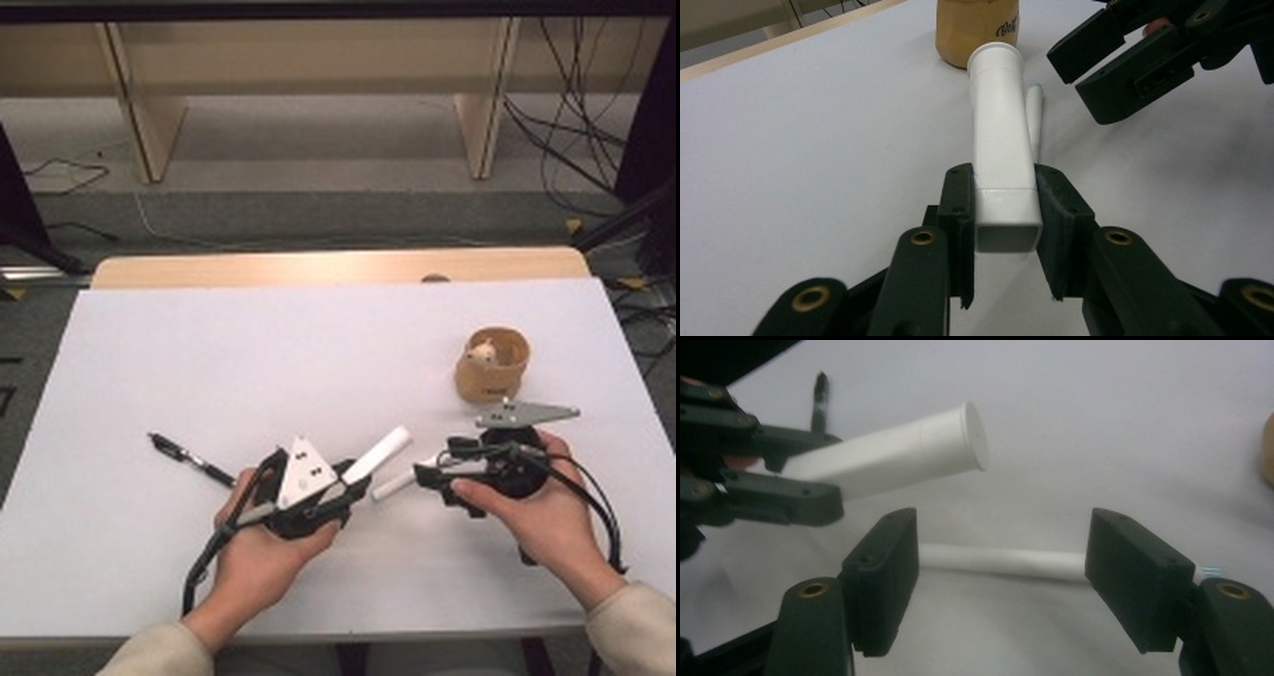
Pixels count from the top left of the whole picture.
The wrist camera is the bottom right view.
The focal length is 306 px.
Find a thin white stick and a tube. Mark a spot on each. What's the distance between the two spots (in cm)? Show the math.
Thin white stick: at (1002, 563), depth ≈ 16.0 cm
Tube: at (897, 456), depth ≈ 11.6 cm
Difference in the image plane ≈ 6.5 cm
Depth difference = 16.0 - 11.6 = 4.4 cm
Distance = √(difference in the image plane² + depth difference²) = √(6.5² + 4.4²) = 7.8 cm
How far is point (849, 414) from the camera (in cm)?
29.1
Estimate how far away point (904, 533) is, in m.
0.081
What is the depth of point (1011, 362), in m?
0.276
